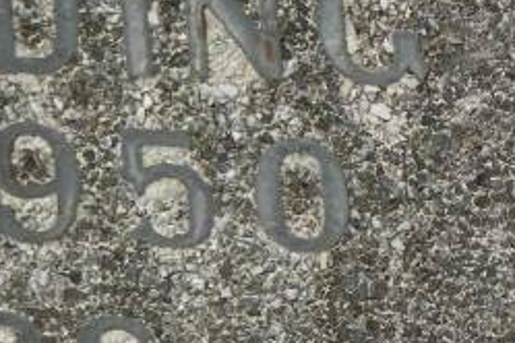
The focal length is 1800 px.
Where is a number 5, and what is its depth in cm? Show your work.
Location: (166, 174)
Endpoints: (137, 131), (197, 244)
Size in pixels = sqrt((197 - 137)**2 + (244 - 131)**2) = 128 px
Physical size ~ 3.2 cm
Distance = focal length * physical size / size in pixels = 1800 * 3.2 / 128 = 45.0 cm
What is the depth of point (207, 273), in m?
0.45
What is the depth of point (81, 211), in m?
0.44
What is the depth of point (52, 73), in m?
0.44
